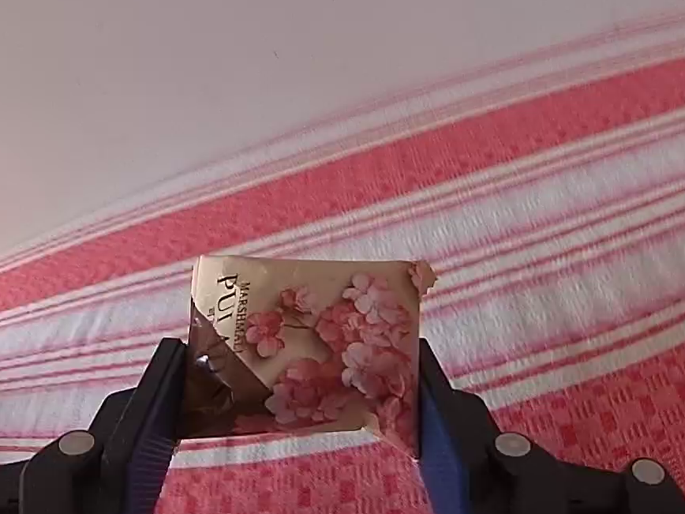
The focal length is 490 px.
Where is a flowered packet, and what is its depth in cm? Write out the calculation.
Position in the image: (291, 343)
Endpoints: (188, 340), (417, 359)
Span in the image = √((417 − 188)² + (359 − 340)²) = 230 px
Physical span ≈ 5.1 cm
Distance = focal length × physical span ÷ span in the image = 490 × 5.1 ÷ 230 = 10.9 cm
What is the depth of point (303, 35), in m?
0.275
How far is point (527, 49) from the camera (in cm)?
27.7
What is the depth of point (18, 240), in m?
0.371
